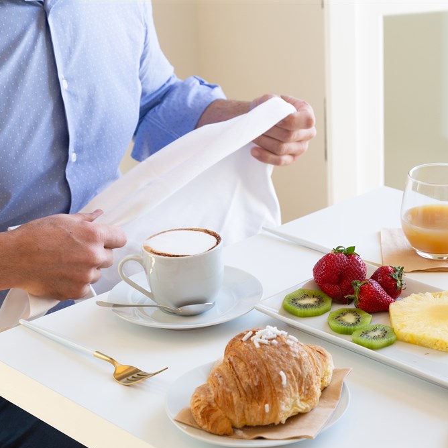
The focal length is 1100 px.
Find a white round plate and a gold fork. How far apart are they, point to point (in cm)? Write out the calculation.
White round plate: at (198, 379), depth ≈ 105.4 cm
Gold fork: at (119, 369), depth ≈ 111.3 cm
Gap in the image plane ≈ 8.6 cm
Depth gap = 111.3 − 105.4 = 5.9 cm
Total distance = √(gap in the image plane² + depth gap²) = √(8.6² + 5.9²) = 10.4 cm
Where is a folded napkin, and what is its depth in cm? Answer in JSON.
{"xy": [292, 423], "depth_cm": 100.1}
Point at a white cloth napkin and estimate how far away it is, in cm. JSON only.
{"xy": [181, 196], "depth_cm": 158.6}
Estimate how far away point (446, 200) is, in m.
1.369
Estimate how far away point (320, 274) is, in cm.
124.8
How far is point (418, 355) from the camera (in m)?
1.120
